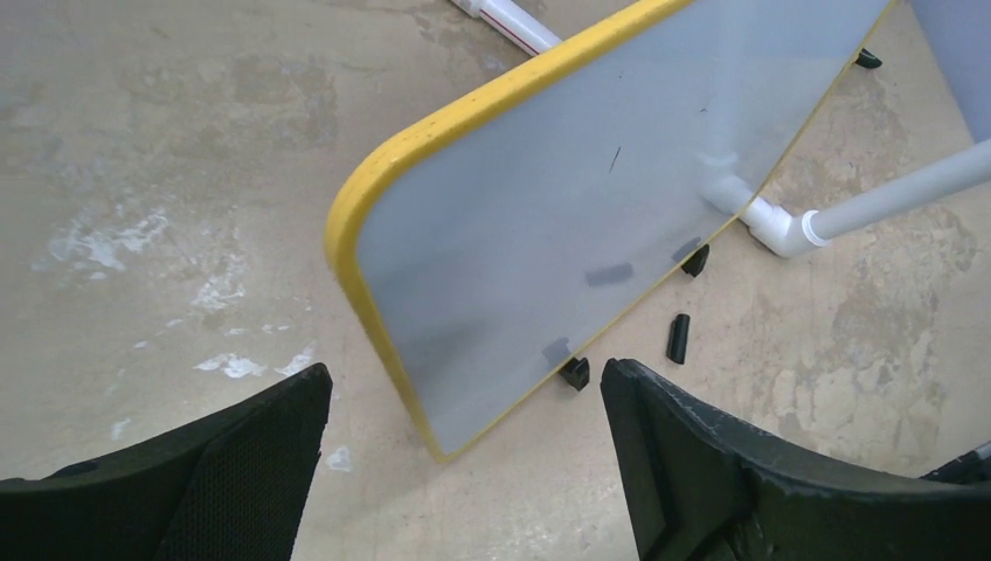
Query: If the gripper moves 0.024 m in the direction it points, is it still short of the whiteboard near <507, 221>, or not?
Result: yes
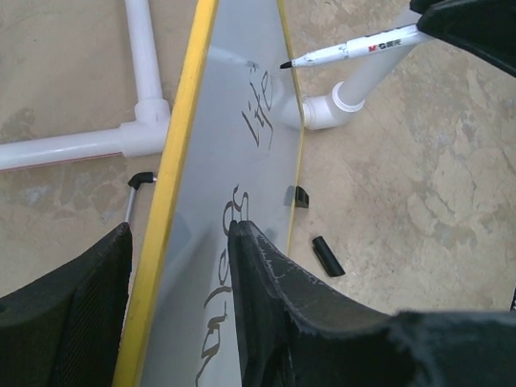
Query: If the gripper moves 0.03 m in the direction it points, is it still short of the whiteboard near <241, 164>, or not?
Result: yes
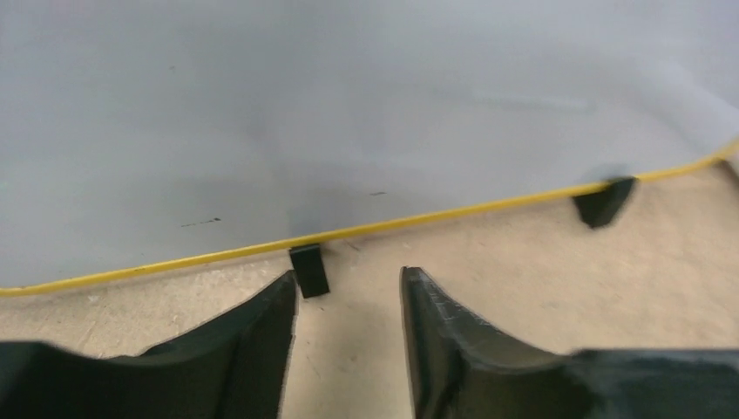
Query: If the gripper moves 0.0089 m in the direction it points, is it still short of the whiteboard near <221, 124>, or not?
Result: yes
